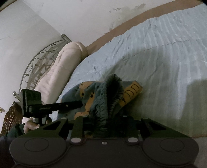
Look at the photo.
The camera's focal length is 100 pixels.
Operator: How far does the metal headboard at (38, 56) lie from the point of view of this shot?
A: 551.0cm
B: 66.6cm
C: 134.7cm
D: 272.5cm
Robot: C
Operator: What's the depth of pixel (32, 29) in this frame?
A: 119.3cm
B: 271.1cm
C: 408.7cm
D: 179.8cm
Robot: A
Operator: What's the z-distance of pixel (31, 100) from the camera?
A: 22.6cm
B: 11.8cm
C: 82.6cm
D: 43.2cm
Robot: A
